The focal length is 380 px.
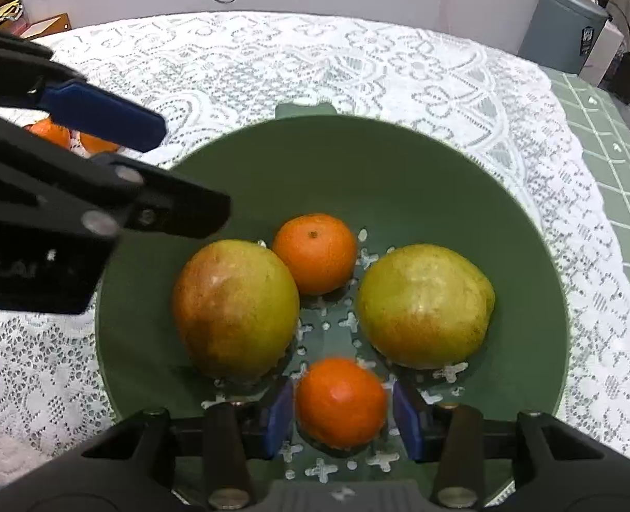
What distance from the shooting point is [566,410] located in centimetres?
19.1

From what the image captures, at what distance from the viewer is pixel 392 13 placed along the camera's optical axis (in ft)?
4.225

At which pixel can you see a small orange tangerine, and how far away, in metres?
(341, 403), 0.134 metres

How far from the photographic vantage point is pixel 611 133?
0.362 metres

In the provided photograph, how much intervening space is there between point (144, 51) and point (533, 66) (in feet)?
1.678

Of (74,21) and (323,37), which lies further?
(74,21)

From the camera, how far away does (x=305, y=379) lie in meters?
0.144

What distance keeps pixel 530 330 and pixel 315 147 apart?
0.471 feet

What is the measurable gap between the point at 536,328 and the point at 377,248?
0.372 ft

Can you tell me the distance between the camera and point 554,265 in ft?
0.496

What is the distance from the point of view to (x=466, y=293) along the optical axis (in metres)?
0.166

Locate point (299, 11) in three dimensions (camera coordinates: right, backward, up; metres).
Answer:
(-0.078, -1.342, 0.991)

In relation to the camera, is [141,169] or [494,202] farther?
[494,202]

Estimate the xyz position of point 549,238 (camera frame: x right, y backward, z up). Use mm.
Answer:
(180, -262, 17)

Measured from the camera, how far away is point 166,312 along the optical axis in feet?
0.593

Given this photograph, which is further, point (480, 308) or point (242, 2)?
point (242, 2)

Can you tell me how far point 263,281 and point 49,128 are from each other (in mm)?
263

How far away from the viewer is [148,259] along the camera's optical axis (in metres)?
0.171

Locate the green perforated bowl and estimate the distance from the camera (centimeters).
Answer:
[402,164], 20.3 centimeters
